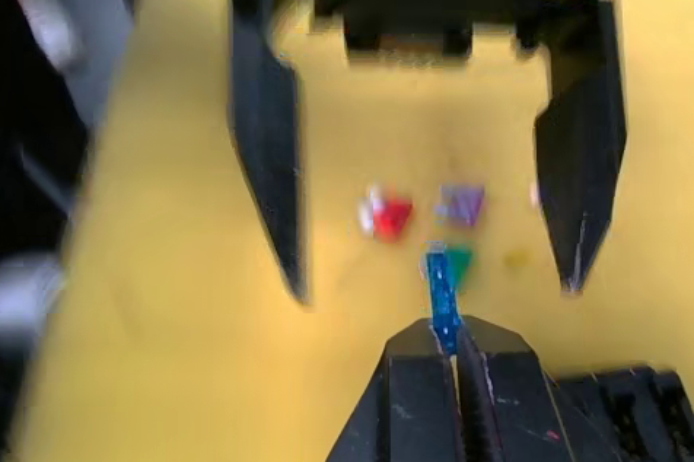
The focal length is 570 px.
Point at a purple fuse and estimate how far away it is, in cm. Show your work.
Position in the image: (462, 201)
Edge pixels: (441, 199), (481, 207)
Size in the image = sqrt((481 - 441)^2 + (207 - 199)^2) = 41 px
Physical size ≈ 1.7 cm
Depth = focal length * physical size / size in the image = 570 * 1.7 / 41 = 23.6 cm
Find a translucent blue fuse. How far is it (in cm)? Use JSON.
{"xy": [446, 319], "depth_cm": 9.5}
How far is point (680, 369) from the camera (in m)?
0.198
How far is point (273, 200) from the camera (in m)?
0.129
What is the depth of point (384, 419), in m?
0.068
